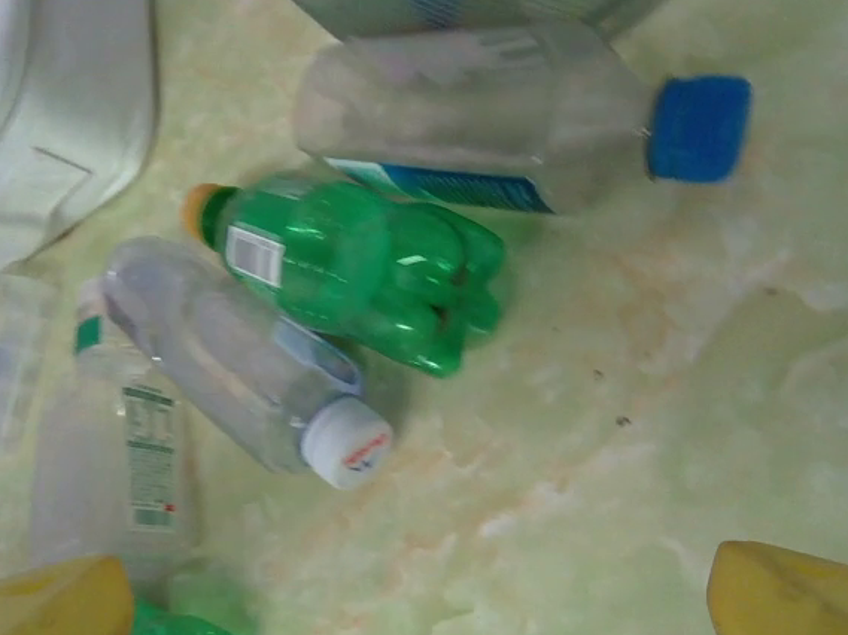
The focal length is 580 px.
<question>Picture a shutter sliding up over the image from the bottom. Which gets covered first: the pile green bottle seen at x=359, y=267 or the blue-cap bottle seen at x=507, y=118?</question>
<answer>the pile green bottle</answer>
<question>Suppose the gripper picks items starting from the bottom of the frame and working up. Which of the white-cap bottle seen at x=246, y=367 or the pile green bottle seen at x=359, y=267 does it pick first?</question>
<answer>the white-cap bottle</answer>
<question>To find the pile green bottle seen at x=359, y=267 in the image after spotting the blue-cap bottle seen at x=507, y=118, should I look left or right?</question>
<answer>left</answer>
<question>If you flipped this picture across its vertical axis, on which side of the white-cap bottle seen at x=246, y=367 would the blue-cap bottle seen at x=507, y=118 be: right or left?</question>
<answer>left</answer>
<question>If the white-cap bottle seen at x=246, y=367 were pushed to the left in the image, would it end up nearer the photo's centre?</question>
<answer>no</answer>
